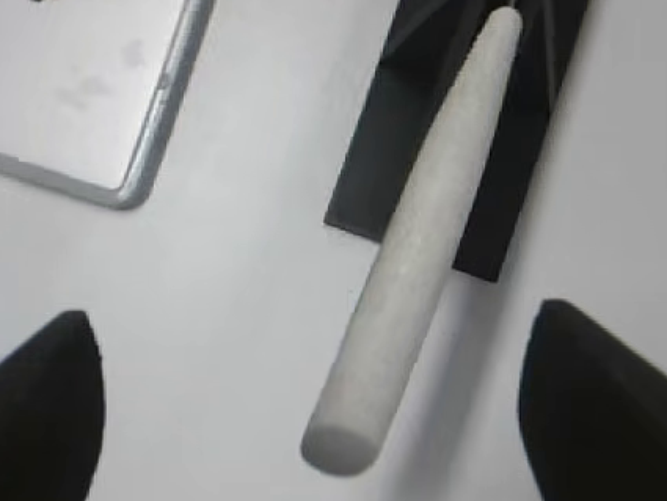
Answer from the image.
### For this image, determine the depth of the point at [559, 261].
A) 17.2 cm
B) 33.6 cm
B)

### Say the depth of the point at [156, 204].
A) 18.9 cm
B) 115.4 cm
C) 63.2 cm
D) 34.6 cm
D)

### Estimate the distance from the camera to the point at [637, 25].
A) 8.5 cm
B) 16.9 cm
C) 67.3 cm
D) 33.8 cm
D)

### Along the viewing direction, how far away is the point at [187, 302]?
A) 66.8 cm
B) 34.3 cm
C) 17.6 cm
B)

### Depth estimate for the point at [270, 46], please.
A) 11.0 cm
B) 61.5 cm
C) 34.6 cm
D) 19.5 cm
C)

### Does the camera see the point at [38, 352] from a shorter distance than the point at [286, 275]?
A) Yes
B) No
A)

